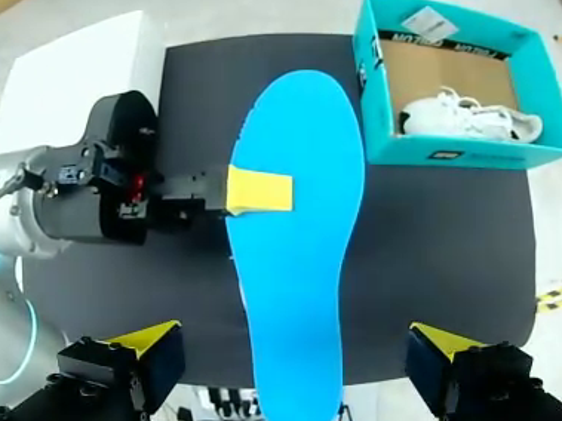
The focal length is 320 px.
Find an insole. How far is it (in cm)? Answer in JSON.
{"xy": [295, 255], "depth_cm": 19.3}
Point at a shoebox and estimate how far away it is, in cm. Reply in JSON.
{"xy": [457, 82], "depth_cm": 57.3}
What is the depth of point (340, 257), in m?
0.194
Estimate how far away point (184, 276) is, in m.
0.543
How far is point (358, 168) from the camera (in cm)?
20.1
